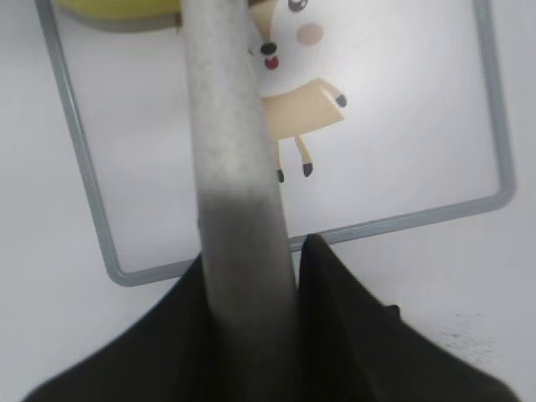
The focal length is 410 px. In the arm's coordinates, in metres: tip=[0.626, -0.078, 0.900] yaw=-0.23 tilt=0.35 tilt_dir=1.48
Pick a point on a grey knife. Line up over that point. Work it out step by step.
Grey knife: at (227, 126)
Going straight down, the gripper lands at: (265, 272)
Error right in the picture ≈ -0.007 m
Error up in the picture ≈ 0.040 m
Picture right, in the arm's axes = (cos(yaw), sin(yaw)) = (cos(-0.23), sin(-0.23)) = (0.974, -0.228)
Picture up, in the arm's axes = (-sin(yaw), cos(yaw)) = (0.228, 0.974)
Move = error right * picture right + error up * picture up = -0.007 * (0.974, -0.228) + 0.040 * (0.228, 0.974) = (0.002, 0.041) m
Goal = tip + move = (0.626, -0.078) + (0.002, 0.041) = (0.628, -0.037) m
Distance to move = sqrt(0.002^2 + 0.041^2) = 0.041 m
Lined up to begin with (within 0.02 m)? 0.041 >= 0.02, so no
